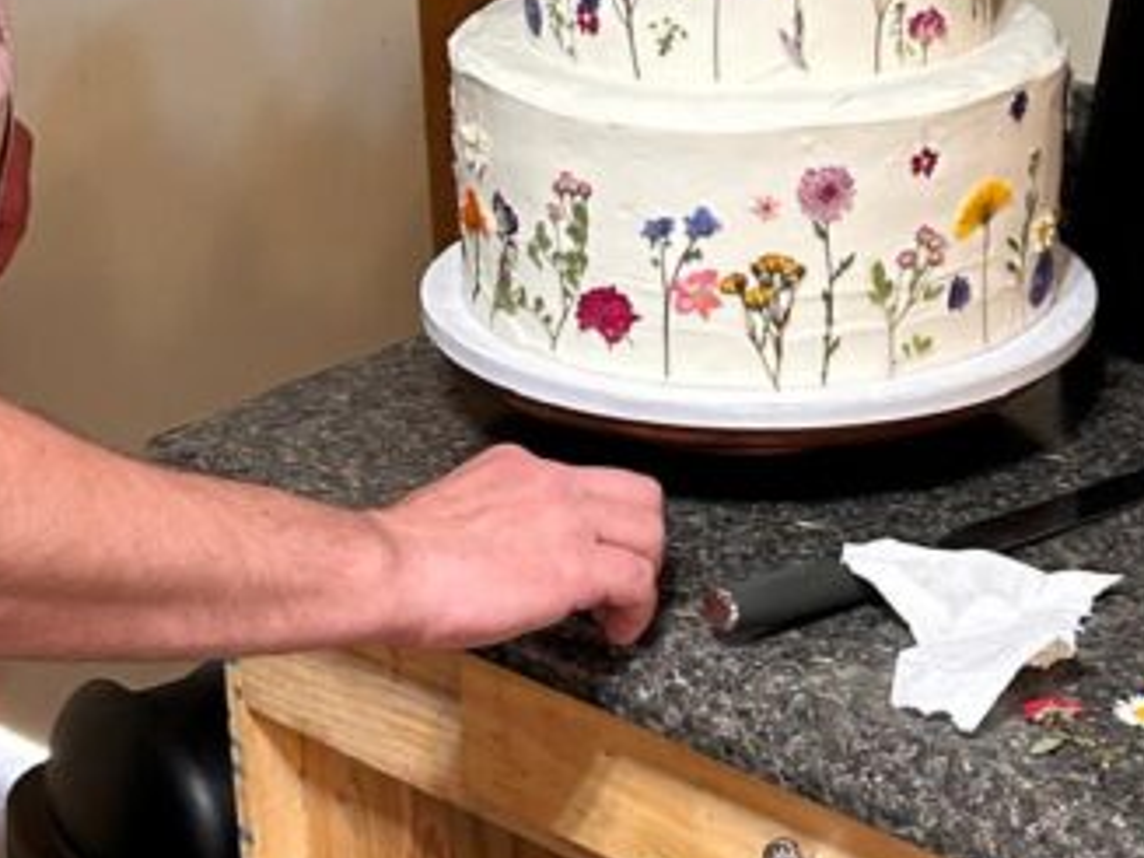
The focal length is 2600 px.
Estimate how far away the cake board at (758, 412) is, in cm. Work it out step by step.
Opposite edges: (419, 331), (1089, 344)
Actual size ≈ 28.9 cm
Apparent size = sqrt((1089 - 419)^2 + (344 - 331)^2) = 670 px
Depth = focal length * actual size / apparent size = 2600 * 28.9 / 670 = 112.1 cm
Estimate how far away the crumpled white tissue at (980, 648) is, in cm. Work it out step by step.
Opposite edges: (841, 555), (1098, 606)
Actual size ≈ 10.4 cm
Apparent size = sqrt((1098 - 841)^2 + (606 - 555)^2) = 262 px
Depth = focal length * actual size / apparent size = 2600 * 10.4 / 262 = 103.2 cm
